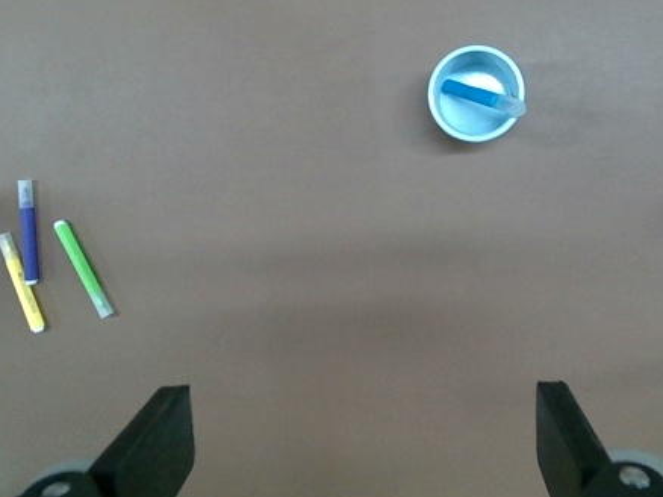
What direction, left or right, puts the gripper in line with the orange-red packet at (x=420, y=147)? No orange-red packet in view.
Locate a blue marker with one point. (x=482, y=96)
